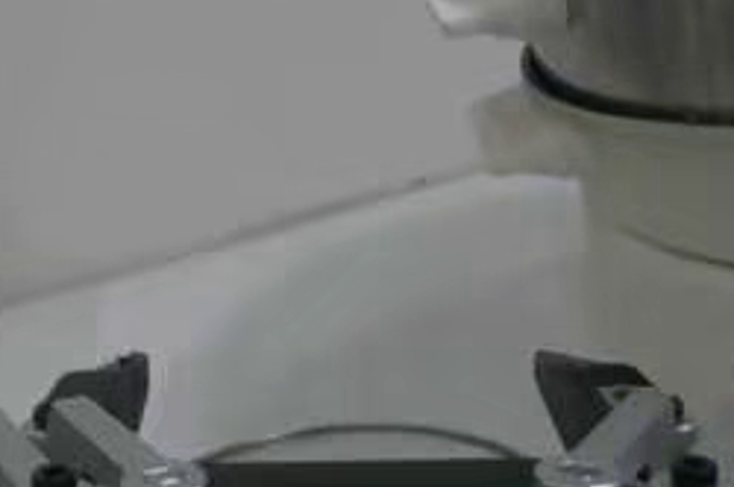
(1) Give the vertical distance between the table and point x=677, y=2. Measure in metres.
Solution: 0.183
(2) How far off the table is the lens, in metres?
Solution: 0.264
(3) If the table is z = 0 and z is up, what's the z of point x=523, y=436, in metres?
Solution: 0.000
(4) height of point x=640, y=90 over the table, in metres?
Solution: 0.151
